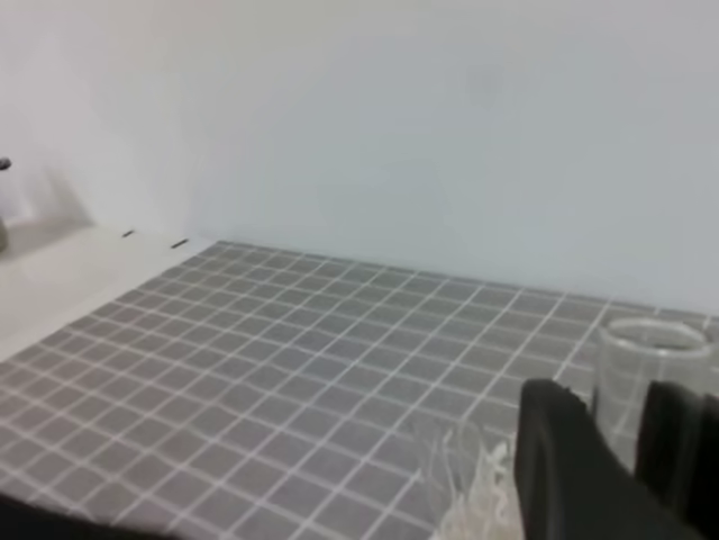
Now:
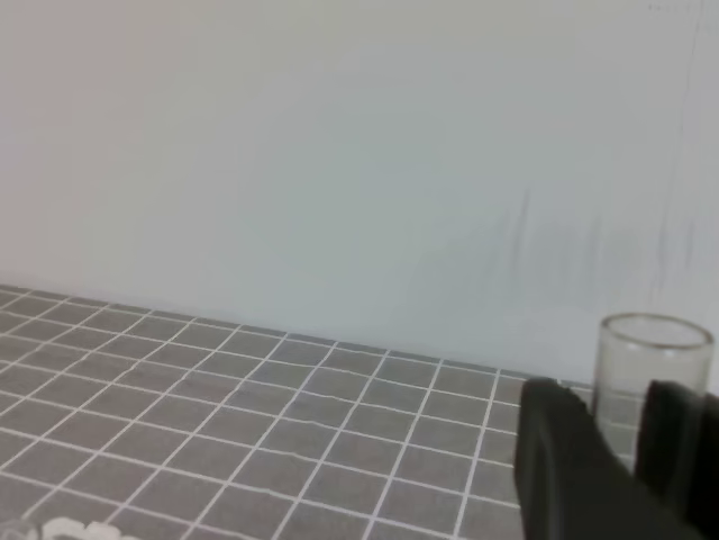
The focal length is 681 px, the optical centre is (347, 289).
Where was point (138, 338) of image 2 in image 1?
[482, 305]
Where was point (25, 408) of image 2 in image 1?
[416, 362]
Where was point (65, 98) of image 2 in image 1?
[418, 116]
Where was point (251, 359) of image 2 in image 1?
[582, 324]
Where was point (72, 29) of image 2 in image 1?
[426, 62]
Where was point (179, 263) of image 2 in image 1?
[509, 242]
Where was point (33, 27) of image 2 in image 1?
[393, 63]
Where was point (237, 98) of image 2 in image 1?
[568, 104]
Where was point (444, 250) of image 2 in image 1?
out of view
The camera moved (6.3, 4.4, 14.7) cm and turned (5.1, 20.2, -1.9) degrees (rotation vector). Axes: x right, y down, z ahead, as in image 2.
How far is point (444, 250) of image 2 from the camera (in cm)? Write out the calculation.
In image 1: out of view, so can't triangulate
Estimated depth ≈ 56.2 cm
